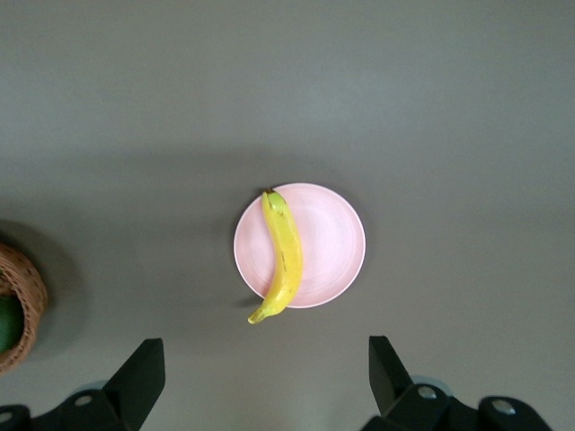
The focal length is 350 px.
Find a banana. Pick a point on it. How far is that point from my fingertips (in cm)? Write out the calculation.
Where the fingertips would meet: at (266, 343), depth ≈ 16.4 cm
Banana: at (280, 222), depth ≈ 49.0 cm
Forward = object depth - fingertip depth = 49.0 - 16.4 = 32.6 cm
Right of the fingertips ≈ -0.2 cm
Down from the fingertips ≈ -5.2 cm
Total distance = √(forward² + right² + down²) = √(32.6² + (-0.2)² + (-5.2)²) = 33.0 cm
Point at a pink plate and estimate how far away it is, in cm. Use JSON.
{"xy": [330, 228], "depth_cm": 53.1}
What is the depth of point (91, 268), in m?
0.546
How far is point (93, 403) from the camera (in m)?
0.102
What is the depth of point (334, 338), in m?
0.586
